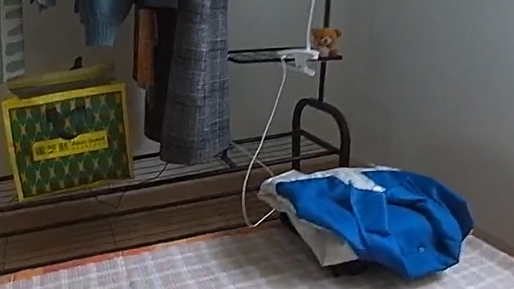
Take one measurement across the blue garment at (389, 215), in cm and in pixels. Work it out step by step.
True size ≈ 27.7 cm
Endpoints: (297, 179), (461, 244)
Size in pixels = √((461 - 297)² + (244 - 179)²) = 176 px
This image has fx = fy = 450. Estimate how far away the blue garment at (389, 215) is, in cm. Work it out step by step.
Distance from the camera = focal length · true size / size in pixels = 450 · 27.7 / 176 = 70.8 cm
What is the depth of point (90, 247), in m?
1.122
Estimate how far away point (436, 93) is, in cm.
147.4
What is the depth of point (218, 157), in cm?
131.9
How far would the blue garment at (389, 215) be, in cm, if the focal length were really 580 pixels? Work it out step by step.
Distance from the camera = focal length · true size / size in pixels = 580 · 27.7 / 176 = 91.3 cm
